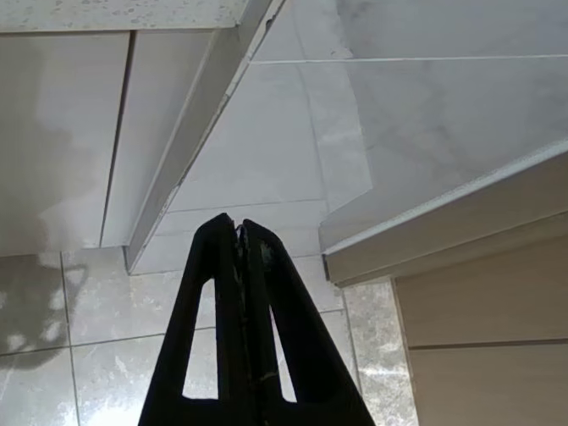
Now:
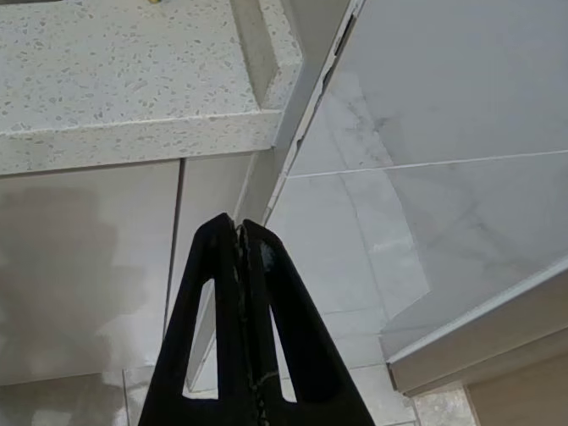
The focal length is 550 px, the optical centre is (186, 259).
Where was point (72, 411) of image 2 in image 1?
[7, 290]
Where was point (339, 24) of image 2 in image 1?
out of view
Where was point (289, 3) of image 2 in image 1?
out of view
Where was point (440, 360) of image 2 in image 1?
[374, 255]
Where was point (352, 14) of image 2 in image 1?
out of view
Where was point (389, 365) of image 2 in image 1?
[325, 256]
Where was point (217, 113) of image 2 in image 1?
out of view
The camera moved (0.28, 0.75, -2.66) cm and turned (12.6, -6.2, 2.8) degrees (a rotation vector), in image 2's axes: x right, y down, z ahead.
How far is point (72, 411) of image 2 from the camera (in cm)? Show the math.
In image 1: (7, 290)
Lens distortion: small
Without the rotation = (7, 290) rotated by (-12.6, 6.2, -2.8) degrees = (70, 420)
Shift in y = 420 - 411 = 9 px, too small to triangulate
Estimated depth ~ 99.0 cm
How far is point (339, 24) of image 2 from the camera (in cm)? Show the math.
In image 1: out of view, so can't triangulate
Estimated depth ~ 23.1 cm
